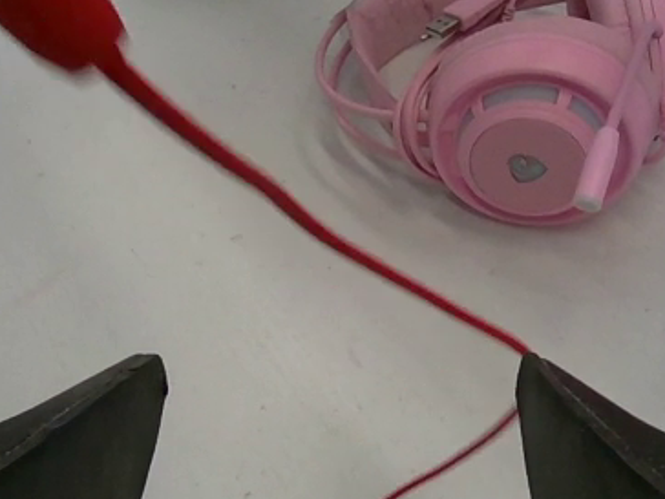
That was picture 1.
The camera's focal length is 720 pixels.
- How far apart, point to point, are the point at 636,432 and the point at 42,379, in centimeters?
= 32.5
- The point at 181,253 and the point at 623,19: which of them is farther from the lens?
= point at 181,253
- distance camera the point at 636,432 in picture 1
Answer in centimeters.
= 9.9
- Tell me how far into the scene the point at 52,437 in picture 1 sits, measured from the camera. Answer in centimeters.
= 9.9
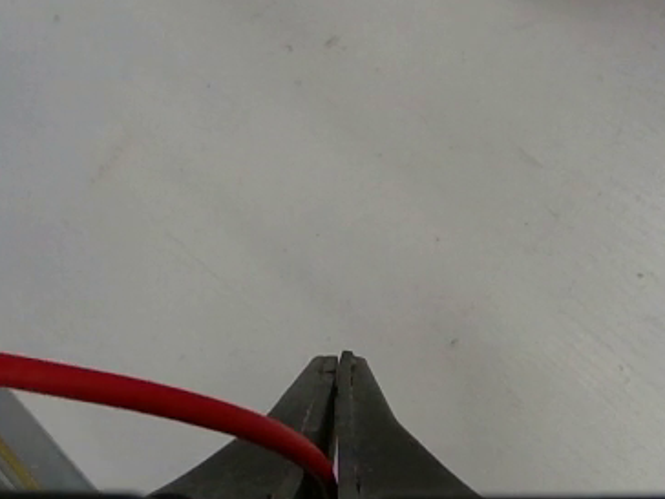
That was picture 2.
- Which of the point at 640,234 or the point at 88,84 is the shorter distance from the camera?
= point at 640,234
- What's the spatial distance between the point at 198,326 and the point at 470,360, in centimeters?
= 11.0
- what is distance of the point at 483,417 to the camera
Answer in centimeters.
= 25.3
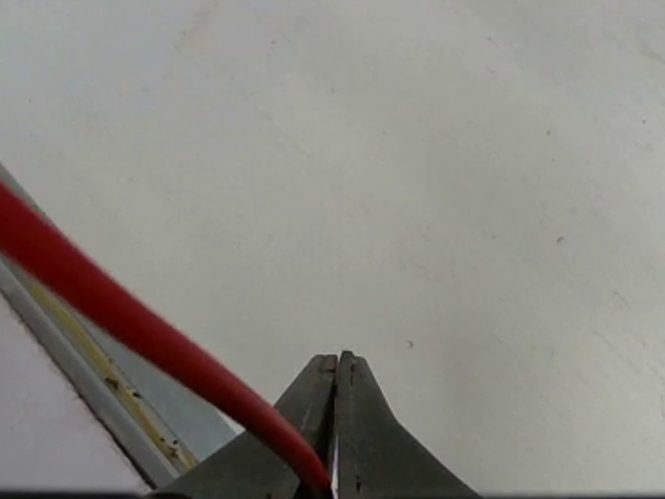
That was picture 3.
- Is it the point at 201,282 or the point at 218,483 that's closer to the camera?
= point at 218,483
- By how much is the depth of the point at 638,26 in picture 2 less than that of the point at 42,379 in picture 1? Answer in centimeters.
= 7.3
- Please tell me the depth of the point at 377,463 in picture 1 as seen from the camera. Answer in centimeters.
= 30.8
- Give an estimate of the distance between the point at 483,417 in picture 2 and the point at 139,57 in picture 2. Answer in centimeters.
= 22.8
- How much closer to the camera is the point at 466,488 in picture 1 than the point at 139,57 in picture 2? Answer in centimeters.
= 5.1
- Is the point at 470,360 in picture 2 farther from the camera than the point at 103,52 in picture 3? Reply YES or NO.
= NO
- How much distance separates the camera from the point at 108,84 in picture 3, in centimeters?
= 31.4
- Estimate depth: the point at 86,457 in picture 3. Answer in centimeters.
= 27.4
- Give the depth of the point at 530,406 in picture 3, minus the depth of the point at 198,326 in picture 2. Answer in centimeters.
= -4.9
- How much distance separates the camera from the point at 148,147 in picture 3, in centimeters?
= 30.2
